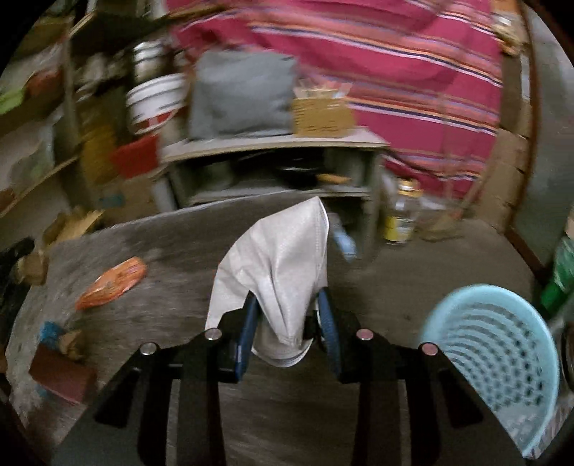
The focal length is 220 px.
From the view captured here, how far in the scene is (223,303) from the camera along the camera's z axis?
14.5 cm

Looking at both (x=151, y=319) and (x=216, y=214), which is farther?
(x=216, y=214)

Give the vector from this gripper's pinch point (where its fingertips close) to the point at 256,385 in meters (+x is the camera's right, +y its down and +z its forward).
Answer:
(-0.030, 0.098, 0.034)

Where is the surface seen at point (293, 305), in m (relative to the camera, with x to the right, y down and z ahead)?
(0.003, 0.034, 0.105)

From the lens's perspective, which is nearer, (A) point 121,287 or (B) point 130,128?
(A) point 121,287

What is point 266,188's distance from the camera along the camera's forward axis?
0.850m

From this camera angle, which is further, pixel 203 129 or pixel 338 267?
pixel 203 129

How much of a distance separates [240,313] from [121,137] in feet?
3.861

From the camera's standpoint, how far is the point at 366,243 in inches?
34.48

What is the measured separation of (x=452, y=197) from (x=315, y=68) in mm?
1113

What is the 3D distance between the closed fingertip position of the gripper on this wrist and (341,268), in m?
0.163

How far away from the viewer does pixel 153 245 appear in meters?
0.344

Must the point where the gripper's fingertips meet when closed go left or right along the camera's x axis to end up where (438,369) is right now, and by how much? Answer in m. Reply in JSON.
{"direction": "right", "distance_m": 0.048}

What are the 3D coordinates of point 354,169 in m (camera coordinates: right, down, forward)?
(0.233, -0.234, 0.728)

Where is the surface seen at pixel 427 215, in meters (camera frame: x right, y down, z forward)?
(0.849, -0.120, 1.157)

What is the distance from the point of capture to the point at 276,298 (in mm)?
107

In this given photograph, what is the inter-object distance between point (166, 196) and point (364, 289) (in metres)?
0.746

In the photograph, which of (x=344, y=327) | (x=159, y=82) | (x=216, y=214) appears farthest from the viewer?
(x=159, y=82)

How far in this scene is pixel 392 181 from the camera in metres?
1.091

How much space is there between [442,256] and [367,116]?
2.643 ft

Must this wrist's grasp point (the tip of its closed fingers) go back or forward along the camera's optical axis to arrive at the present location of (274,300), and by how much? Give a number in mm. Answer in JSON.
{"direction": "back", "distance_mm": 23}

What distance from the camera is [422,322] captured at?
700mm

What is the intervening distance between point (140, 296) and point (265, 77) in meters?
0.719

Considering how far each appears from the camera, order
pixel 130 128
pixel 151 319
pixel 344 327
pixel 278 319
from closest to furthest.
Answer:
pixel 344 327 < pixel 278 319 < pixel 151 319 < pixel 130 128

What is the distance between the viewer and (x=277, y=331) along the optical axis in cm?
10.0

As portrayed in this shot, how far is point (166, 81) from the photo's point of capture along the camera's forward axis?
666 millimetres

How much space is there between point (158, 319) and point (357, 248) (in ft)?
2.911
